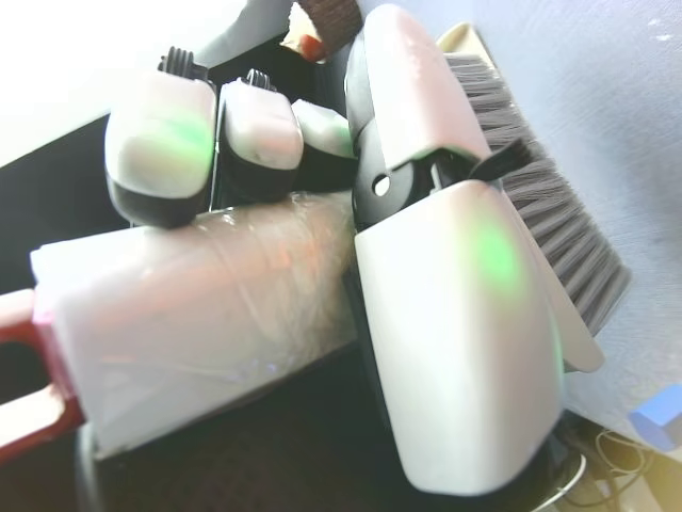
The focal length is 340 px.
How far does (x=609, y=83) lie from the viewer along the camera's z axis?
0.547ft

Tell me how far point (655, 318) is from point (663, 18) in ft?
0.58

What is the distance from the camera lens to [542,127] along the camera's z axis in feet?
0.71

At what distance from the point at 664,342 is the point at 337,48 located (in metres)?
0.38

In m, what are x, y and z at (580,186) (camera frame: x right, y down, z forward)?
(0.155, -0.052, 0.216)

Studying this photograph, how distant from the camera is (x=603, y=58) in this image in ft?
0.53

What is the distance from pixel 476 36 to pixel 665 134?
0.428ft

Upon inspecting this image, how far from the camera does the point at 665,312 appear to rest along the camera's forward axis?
20.7 centimetres

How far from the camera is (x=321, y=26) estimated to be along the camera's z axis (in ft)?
1.05

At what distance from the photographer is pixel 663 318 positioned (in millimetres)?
211

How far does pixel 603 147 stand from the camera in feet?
0.61

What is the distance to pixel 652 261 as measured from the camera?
7.76 inches

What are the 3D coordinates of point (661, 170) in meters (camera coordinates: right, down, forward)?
(0.163, -0.049, 0.166)

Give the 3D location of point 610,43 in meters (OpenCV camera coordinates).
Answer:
(0.129, -0.108, 0.156)

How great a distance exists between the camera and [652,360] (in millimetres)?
236
